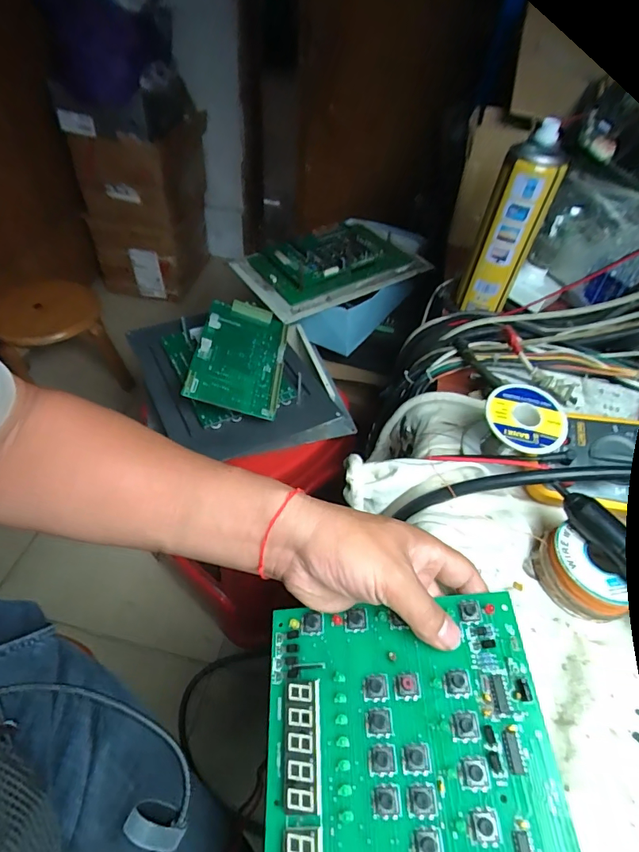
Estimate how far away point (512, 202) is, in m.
0.51
